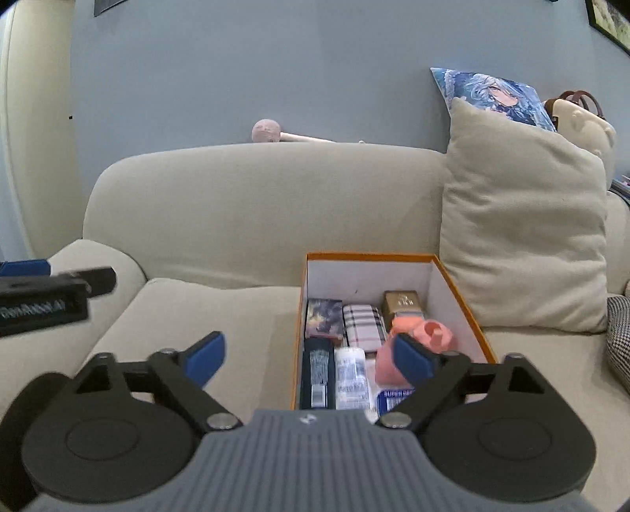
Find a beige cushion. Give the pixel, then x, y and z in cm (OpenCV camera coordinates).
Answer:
(524, 236), at (38.3, -3.7, 41.9)

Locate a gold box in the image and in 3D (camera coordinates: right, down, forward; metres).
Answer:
(401, 302), at (0.151, 0.075, 0.465)

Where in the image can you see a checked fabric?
(620, 347)

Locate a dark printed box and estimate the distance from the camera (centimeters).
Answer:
[324, 317], 47.4 centimeters

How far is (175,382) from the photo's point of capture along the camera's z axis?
6.7 cm

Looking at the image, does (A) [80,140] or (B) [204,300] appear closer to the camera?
(B) [204,300]

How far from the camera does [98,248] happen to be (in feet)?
1.96

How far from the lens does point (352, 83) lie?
635 mm

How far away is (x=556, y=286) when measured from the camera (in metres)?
0.40

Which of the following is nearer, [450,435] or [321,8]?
[450,435]

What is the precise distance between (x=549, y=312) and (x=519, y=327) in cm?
7.0

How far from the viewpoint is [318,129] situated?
2.290ft

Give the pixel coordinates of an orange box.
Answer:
(445, 295)

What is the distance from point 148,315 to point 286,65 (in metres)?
0.68

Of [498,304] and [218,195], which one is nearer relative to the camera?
[498,304]

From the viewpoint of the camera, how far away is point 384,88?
0.63 metres

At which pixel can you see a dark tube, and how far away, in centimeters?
[318, 372], 35.9 centimeters

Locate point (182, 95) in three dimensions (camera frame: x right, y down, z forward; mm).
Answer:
(-366, -462, 681)

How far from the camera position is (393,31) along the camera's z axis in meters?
0.56

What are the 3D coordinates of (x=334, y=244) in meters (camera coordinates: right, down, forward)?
(0.049, -0.026, 0.586)

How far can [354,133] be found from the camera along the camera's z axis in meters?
0.69

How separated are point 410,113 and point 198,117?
574mm

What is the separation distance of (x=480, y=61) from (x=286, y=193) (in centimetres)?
64.2
